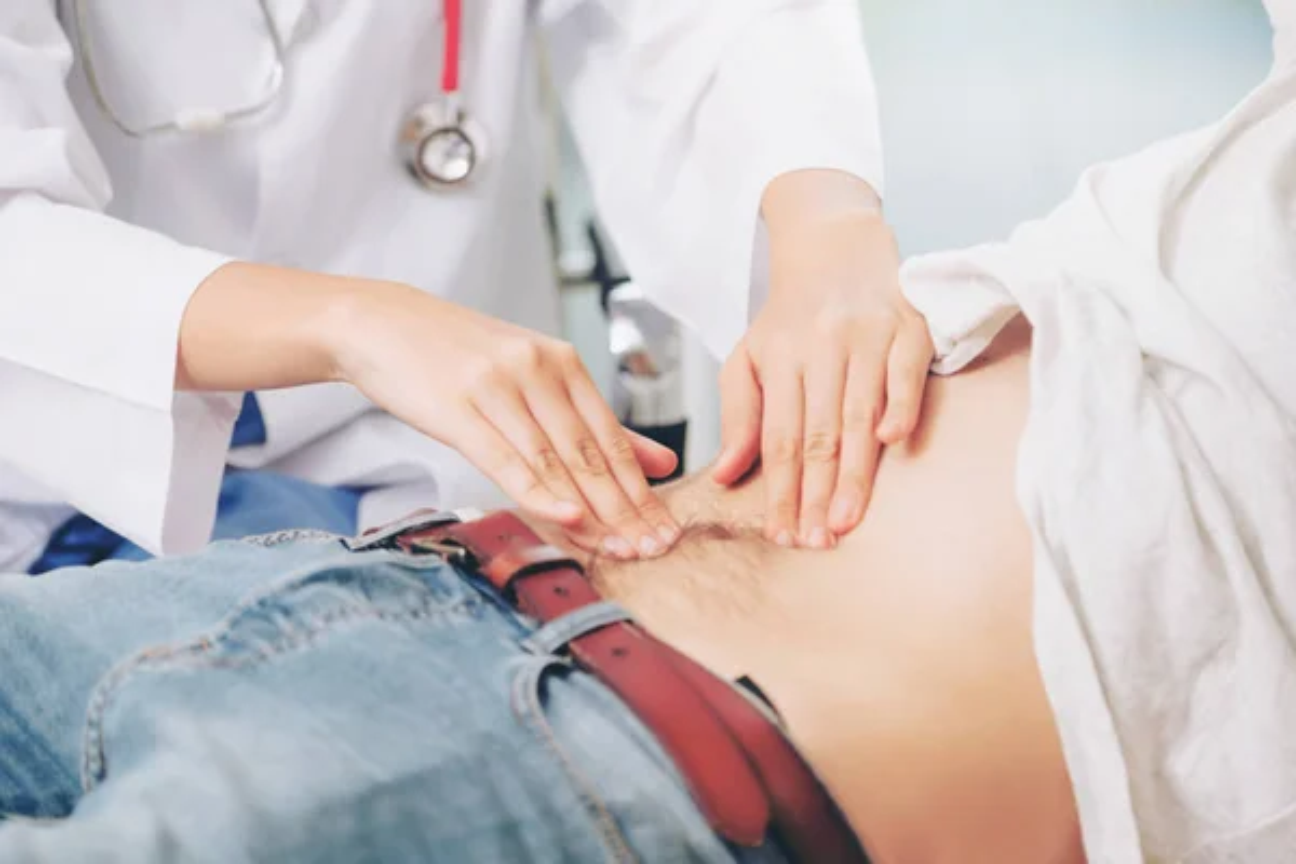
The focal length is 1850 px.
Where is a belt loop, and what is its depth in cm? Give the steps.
Pixel: (575, 627)
Opposite edges: (523, 646), (623, 608)
Span in the image = √((623 - 523)² + (646 - 608)²) = 107 px
Actual span ≈ 3.9 cm
Distance from the camera = focal length × actual span / span in the image = 1850 × 3.9 / 107 = 67.4 cm
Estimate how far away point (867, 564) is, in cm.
74.5
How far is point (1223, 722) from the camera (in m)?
0.695
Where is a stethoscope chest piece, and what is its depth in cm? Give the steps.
Pixel: (441, 145)
Opposite edges: (424, 106), (461, 184)
Span in the image = √((461 - 424)² + (184 - 106)²) = 86 px
Actual span ≈ 4.9 cm
Distance from the camera = focal length × actual span / span in the image = 1850 × 4.9 / 86 = 105.4 cm
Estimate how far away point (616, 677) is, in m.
0.652
